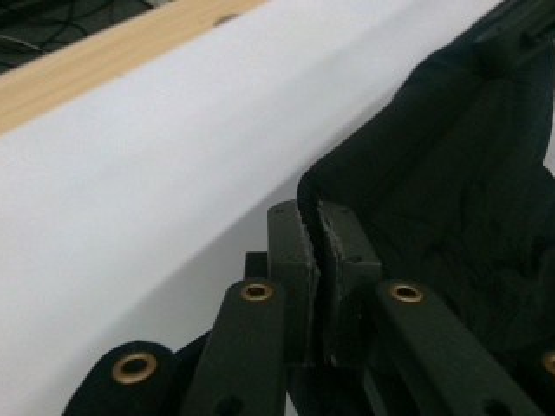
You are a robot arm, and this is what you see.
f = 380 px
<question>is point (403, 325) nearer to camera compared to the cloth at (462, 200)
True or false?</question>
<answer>true</answer>
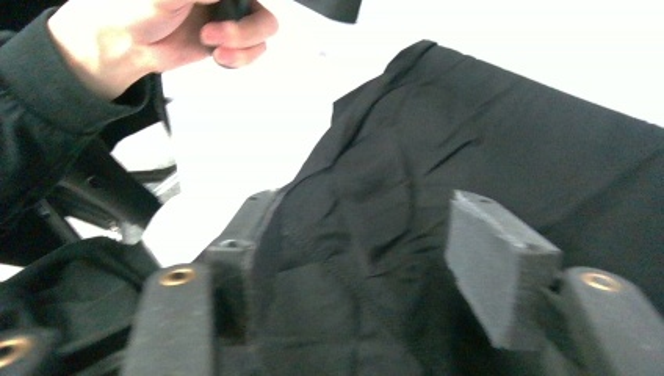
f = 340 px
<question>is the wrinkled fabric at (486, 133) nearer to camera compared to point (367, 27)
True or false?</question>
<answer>true</answer>
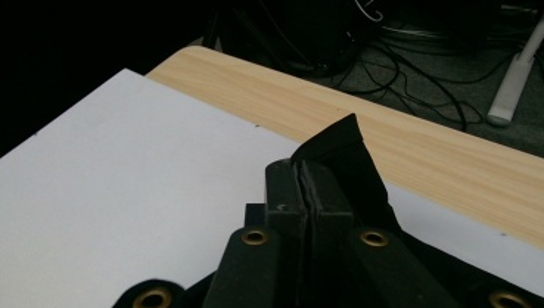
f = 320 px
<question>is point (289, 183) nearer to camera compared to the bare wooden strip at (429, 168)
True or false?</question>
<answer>true</answer>
